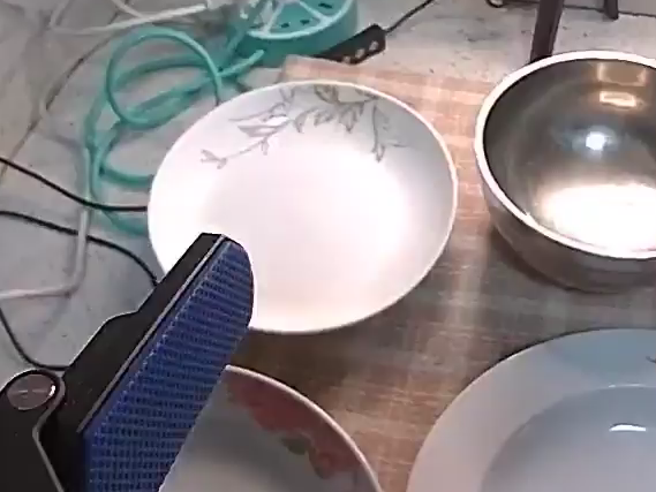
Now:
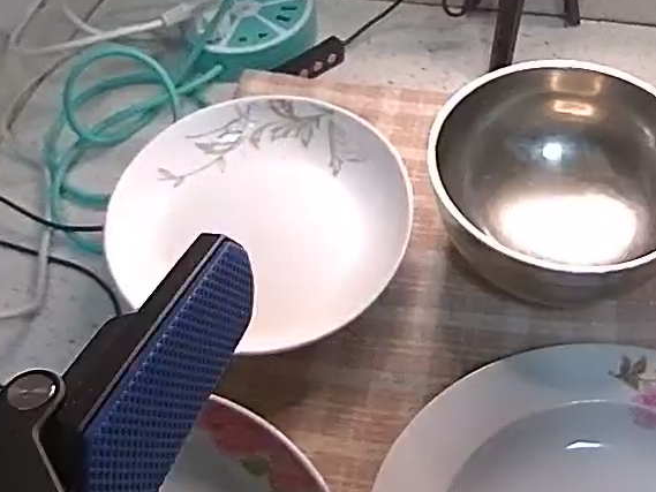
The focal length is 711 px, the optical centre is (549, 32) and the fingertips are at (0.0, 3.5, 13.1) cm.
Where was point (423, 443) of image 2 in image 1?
[462, 425]
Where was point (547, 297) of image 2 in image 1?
[587, 283]
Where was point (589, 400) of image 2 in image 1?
[627, 384]
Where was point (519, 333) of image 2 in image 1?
[558, 318]
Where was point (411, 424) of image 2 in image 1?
[450, 406]
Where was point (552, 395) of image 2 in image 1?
[591, 379]
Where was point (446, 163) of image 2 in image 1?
[492, 149]
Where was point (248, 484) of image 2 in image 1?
[289, 462]
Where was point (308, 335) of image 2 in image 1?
[349, 317]
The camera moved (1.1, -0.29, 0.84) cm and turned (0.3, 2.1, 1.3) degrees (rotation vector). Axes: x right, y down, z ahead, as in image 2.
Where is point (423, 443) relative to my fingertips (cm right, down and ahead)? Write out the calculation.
In image 1: (462, 425)
Lens distortion: too large to triangulate
Estimated depth ≈ 27.3 cm
Right of the camera ≈ -5.6 cm
Down from the camera ≈ 18.2 cm
From the fingertips = (right, down, depth) - fingertips = (-5.6, 18.2, 27.3) - (0.0, 3.5, 13.1) = (-5.6, 14.7, 14.2) cm
Is that point where the fingertips would close? no
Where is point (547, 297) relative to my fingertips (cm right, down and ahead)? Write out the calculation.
In image 1: (587, 283)
Lens distortion: too large to triangulate
Estimated depth ≈ 32.6 cm
Right of the camera ≈ -0.1 cm
Down from the camera ≈ 12.8 cm
From the fingertips = (right, down, depth) - fingertips = (-0.1, 12.8, 32.6) - (0.0, 3.5, 13.1) = (-0.1, 9.3, 19.5) cm
Is that point where the fingertips would close? no
